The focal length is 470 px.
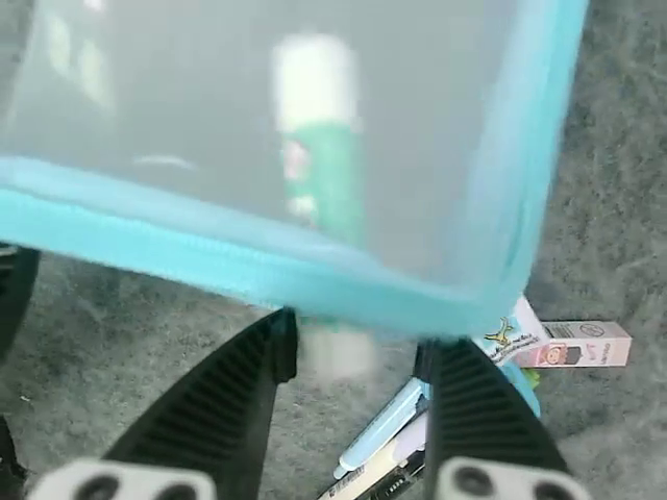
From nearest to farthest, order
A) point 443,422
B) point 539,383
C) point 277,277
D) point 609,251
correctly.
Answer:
point 443,422 → point 277,277 → point 609,251 → point 539,383

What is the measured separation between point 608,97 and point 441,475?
0.175 metres

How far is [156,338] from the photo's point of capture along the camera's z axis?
0.230 m

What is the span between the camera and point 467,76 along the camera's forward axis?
17.5cm

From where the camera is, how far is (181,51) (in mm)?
173

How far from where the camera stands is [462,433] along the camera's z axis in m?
0.086

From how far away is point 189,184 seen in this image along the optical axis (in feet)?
0.601

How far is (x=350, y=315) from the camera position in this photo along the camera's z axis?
4.51 inches

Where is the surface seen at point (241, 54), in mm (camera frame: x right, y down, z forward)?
(-38, -73, 175)

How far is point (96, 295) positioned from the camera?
22.2cm

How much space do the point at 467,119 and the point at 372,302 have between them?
0.098 meters

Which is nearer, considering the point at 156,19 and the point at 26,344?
the point at 156,19

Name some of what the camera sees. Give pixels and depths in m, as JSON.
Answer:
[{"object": "green-and-white stick", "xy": [318, 146], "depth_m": 0.184}, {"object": "small pink-and-white box", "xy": [574, 344], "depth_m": 0.214}]

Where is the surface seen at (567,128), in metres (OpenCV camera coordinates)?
(0.092, -0.050, 0.193)

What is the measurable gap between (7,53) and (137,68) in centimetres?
5.6

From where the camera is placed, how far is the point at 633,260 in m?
0.214

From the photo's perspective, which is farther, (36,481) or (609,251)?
(36,481)

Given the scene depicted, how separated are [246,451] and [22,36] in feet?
0.610
